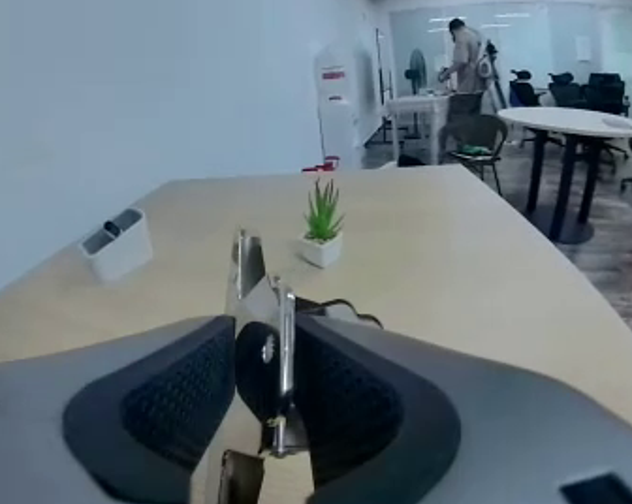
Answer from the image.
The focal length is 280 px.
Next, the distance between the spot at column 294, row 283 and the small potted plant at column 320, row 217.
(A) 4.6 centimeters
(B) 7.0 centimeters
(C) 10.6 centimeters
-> C
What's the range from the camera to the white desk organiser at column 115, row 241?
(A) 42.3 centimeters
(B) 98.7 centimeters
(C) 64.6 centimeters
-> A
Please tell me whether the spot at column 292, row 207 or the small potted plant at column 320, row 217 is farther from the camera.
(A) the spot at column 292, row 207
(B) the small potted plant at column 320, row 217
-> A
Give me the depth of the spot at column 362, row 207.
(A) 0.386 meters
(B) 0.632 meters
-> B
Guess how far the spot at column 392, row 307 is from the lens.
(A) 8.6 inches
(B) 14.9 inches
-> B
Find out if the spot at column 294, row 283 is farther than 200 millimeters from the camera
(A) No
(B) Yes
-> B
